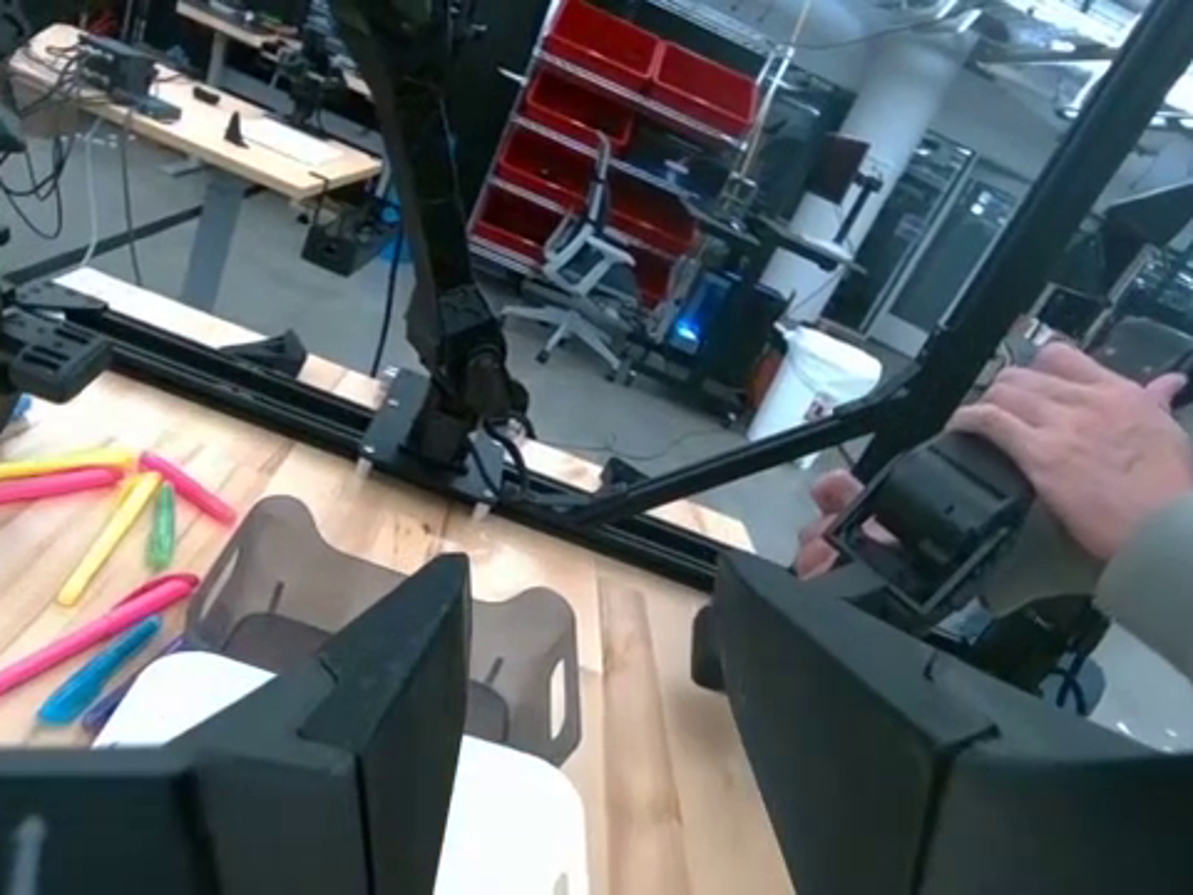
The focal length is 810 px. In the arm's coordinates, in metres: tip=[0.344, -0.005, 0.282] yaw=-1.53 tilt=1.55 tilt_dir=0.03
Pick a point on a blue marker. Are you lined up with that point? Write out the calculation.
Blue marker: pixel (80, 692)
Going straight down, the gripper lands: below the image
Offset right in the image ≈ -0.138 m
Offset up in the image ≈ 0.226 m
Image right, in the arm's axes = (cos(yaw), sin(yaw)) = (cos(-1.53), sin(-1.53)) = (0.041, -0.999)
Image up, in the arm's axes = (-sin(yaw), cos(yaw)) = (0.999, 0.041)
Move = offset right * image right + offset up * image up = -0.138 * (0.041, -0.999) + 0.226 * (0.999, 0.041) = (0.220, 0.147) m
New position = tip + move = (0.344, -0.005) + (0.220, 0.147) = (0.564, 0.142) m
Distance to move = sqrt(0.220^2 + 0.147^2) = 0.265 m
Lined up (within 0.02 m)? 0.265 >= 0.02, so no
